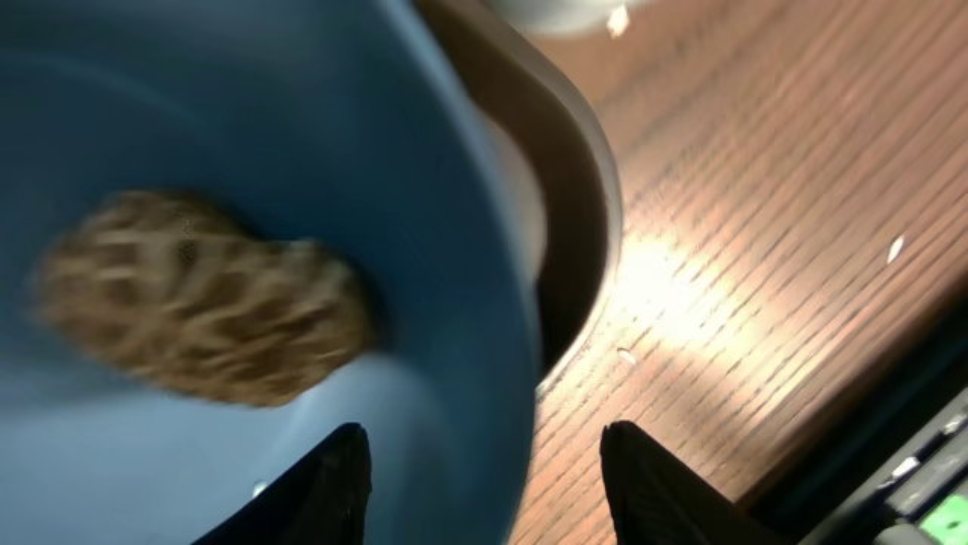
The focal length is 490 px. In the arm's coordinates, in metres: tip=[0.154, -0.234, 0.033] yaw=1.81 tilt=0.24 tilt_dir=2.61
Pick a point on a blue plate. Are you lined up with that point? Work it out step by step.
Blue plate: at (280, 105)
Going straight down, the gripper lands at: (461, 366)
Error right in the picture ≈ -0.036 m
Error up in the picture ≈ 0.064 m
Picture right, in the arm's axes = (cos(yaw), sin(yaw)) = (cos(1.81), sin(1.81)) = (-0.237, 0.972)
Picture up, in the arm's axes = (-sin(yaw), cos(yaw)) = (-0.972, -0.237)
Move = error right × picture right + error up × picture up = -0.036 × (-0.237, 0.972) + 0.064 × (-0.972, -0.237) = (-0.054, -0.050) m
Target = tip + move = (0.154, -0.234) + (-0.054, -0.050) = (0.100, -0.284) m
Length of the move = √((-0.054)² + (-0.050)²) = 0.074 m
Lined up (within 0.02 m)? 0.074 ≥ 0.02, so no
